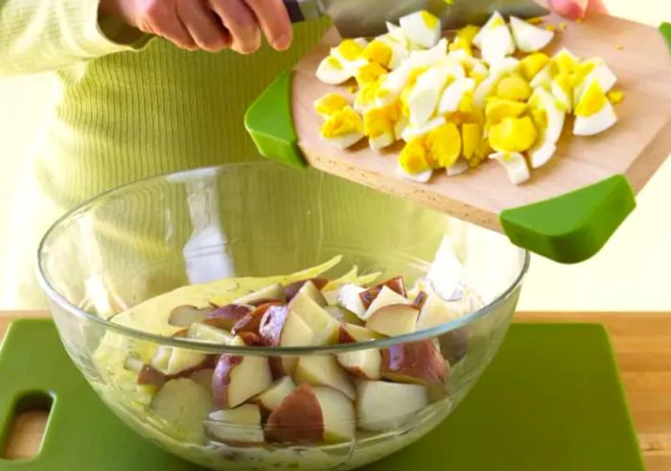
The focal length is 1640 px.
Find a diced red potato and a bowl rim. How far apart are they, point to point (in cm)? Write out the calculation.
Diced red potato: at (312, 417), depth ≈ 83.2 cm
Bowl rim: at (242, 349), depth ≈ 79.9 cm
Gap across the image ≈ 5.0 cm
Depth gap = 83.2 - 79.9 = 3.3 cm
Distance = √(gap across the image² + depth gap²) = √(5.0² + 3.3²) = 6.0 cm
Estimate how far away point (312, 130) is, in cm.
93.7
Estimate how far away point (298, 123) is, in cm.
94.5
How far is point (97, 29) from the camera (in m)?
1.001
